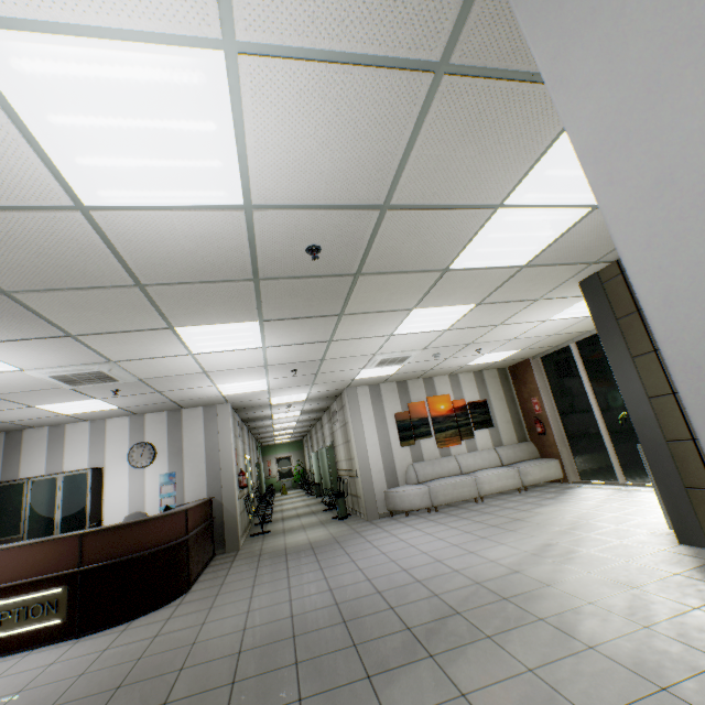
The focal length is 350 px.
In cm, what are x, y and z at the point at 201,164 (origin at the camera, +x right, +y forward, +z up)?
(-88, 204, 109)

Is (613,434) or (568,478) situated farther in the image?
(568,478)

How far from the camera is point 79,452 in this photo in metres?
7.79

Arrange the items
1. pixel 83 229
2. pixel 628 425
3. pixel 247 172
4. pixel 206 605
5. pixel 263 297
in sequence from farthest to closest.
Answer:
pixel 628 425 > pixel 206 605 > pixel 263 297 > pixel 83 229 > pixel 247 172

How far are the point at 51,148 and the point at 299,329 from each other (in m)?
3.19

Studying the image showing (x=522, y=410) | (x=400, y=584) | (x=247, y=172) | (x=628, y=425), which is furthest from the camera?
(x=522, y=410)

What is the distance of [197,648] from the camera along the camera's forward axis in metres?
3.49

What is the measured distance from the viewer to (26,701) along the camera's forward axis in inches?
121

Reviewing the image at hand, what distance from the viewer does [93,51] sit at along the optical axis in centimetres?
144

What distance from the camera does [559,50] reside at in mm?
850

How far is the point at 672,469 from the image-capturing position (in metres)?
3.94

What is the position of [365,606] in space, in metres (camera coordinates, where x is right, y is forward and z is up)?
(0.14, 3.77, -2.72)

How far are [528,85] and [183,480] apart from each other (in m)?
8.90

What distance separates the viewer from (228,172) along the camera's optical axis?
2.13 meters

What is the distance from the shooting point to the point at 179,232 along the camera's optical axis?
8.41ft

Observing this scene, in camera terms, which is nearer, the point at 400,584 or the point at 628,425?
the point at 400,584

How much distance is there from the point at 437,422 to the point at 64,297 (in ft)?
27.6

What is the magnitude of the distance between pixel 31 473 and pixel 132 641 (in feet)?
18.7

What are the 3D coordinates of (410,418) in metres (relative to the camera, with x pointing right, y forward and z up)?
(1.56, 9.49, -1.76)

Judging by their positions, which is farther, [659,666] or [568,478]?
[568,478]

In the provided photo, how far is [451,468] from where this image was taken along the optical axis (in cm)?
905

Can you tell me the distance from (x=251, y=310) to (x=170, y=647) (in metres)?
3.60

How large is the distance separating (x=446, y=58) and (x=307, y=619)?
4767mm
